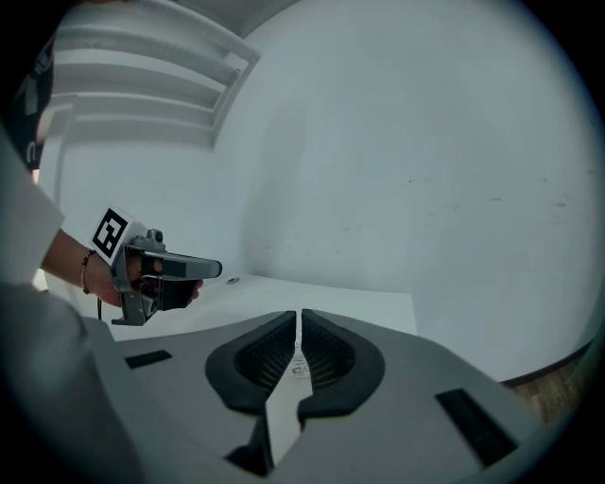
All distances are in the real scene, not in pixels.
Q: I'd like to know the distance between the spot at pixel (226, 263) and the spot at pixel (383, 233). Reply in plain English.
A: Straight-line distance, the spot at pixel (226, 263) to the spot at pixel (383, 233): 96.1 centimeters.
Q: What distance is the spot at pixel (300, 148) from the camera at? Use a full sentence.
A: The range from the camera to the spot at pixel (300, 148) is 50.2 centimeters.
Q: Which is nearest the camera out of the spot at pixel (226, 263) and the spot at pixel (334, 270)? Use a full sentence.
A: Out of the spot at pixel (226, 263) and the spot at pixel (334, 270), closest to the camera is the spot at pixel (334, 270).
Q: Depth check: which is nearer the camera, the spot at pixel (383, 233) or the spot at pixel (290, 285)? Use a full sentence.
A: From the camera's viewpoint, the closer of the spot at pixel (383, 233) and the spot at pixel (290, 285) is the spot at pixel (383, 233).
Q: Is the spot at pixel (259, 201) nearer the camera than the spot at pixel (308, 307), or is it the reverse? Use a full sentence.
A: Looking at the spot at pixel (259, 201) and the spot at pixel (308, 307), what sits nearer the lens is the spot at pixel (308, 307).
